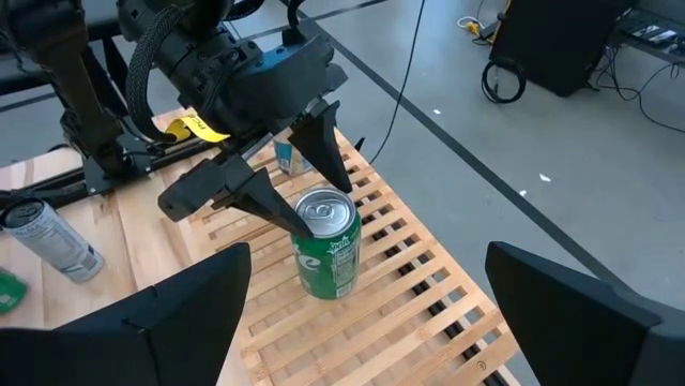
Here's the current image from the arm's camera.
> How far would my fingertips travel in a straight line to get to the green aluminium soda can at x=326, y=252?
approx. 19.7 cm
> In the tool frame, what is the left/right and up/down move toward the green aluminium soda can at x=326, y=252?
2.2 cm to the left, then 9.7 cm down
